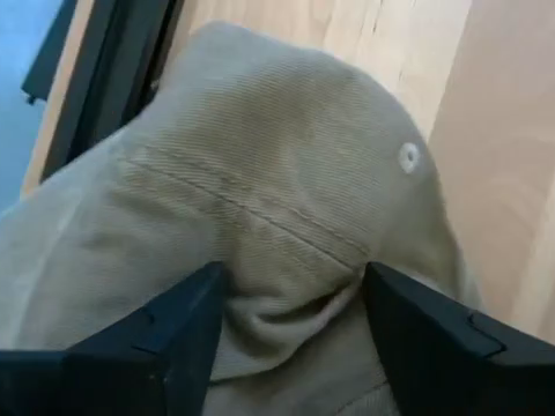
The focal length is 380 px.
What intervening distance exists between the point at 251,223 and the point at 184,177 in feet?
0.07

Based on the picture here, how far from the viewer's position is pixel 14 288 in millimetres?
100

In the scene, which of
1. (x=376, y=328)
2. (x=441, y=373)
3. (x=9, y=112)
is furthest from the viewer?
(x=9, y=112)

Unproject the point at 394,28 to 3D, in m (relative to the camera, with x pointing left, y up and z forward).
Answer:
(-0.042, 0.064, 0.135)

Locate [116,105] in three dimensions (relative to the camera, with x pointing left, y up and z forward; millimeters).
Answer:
(51, 32, 117)

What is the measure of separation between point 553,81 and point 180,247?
0.467 ft

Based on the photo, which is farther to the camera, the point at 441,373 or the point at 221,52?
the point at 221,52

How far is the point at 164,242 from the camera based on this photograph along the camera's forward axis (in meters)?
0.10

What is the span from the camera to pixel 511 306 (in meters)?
0.14

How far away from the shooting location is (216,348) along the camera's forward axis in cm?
8.9

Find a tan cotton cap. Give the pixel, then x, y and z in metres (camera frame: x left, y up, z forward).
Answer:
(272, 198), at (0.002, 0.003, 0.101)

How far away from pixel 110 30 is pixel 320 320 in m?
0.11

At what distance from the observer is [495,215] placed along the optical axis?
13.7 centimetres

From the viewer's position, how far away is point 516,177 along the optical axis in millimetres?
137

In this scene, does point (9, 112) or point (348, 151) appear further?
point (9, 112)

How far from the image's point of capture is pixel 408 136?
0.11 metres

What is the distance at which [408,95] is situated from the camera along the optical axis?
0.14 metres

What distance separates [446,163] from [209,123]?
8.8cm
